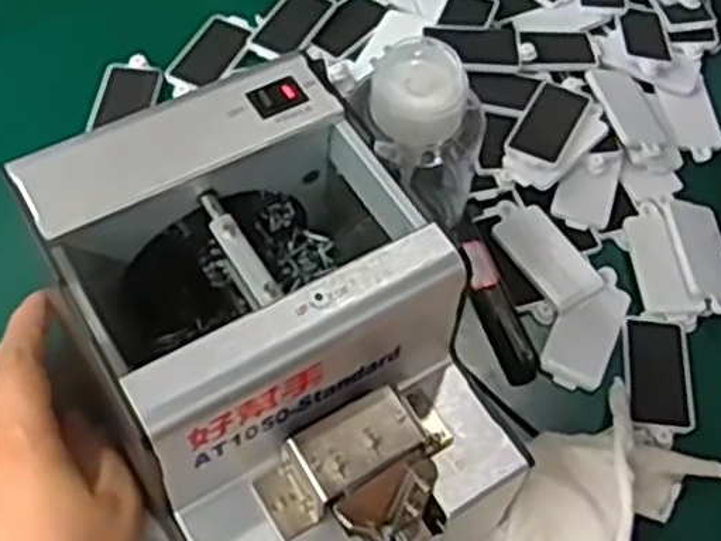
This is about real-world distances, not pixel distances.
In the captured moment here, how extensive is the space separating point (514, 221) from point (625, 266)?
6.4 centimetres

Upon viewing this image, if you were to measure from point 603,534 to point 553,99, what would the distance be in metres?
0.248

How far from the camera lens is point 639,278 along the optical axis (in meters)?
0.502

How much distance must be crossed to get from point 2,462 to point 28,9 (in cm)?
32.1

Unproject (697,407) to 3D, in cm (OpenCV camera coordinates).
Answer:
(16.7, 6.7, 47.0)

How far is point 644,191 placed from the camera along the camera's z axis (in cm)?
53.5

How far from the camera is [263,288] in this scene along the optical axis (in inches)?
13.50

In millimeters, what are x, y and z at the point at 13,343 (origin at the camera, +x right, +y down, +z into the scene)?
(-143, 30, 403)

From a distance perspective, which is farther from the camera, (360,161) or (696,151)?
(696,151)

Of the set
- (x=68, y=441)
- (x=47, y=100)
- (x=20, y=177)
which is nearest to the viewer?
(x=20, y=177)

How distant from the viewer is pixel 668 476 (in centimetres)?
44.0

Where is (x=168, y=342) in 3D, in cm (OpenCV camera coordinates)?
(-8.4, 3.1, 42.4)

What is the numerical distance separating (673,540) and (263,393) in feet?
0.732

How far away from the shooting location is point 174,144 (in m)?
0.357

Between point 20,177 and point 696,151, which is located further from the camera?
point 696,151

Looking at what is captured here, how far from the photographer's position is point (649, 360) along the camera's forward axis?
48.1 cm

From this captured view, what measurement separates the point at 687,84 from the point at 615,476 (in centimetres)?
27.5

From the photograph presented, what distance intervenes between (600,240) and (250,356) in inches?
10.39

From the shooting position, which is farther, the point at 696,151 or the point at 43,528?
the point at 696,151

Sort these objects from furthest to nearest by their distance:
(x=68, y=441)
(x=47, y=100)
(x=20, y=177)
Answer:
(x=47, y=100) → (x=68, y=441) → (x=20, y=177)

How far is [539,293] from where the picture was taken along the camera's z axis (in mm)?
497

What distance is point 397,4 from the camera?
0.600 meters

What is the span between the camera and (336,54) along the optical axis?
572mm
